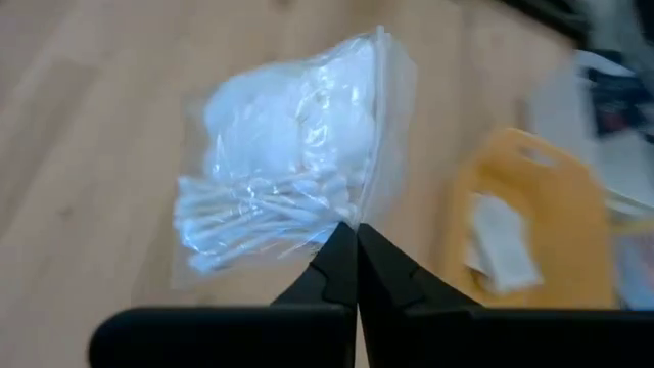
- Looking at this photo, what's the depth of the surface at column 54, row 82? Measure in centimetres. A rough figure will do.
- 27 centimetres
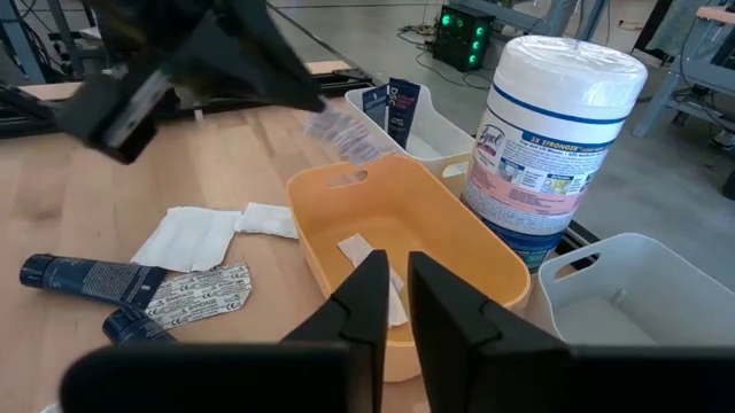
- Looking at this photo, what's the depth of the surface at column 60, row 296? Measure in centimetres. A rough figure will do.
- 32 centimetres
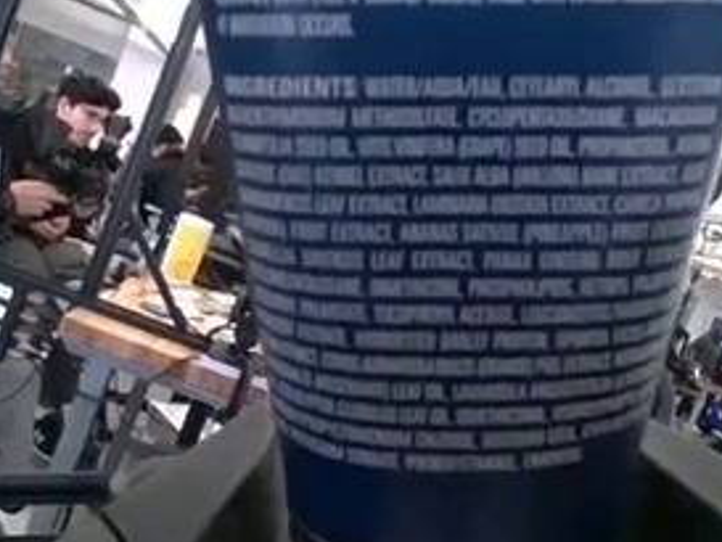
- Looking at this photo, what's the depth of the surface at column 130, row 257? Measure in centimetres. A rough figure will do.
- 210 centimetres
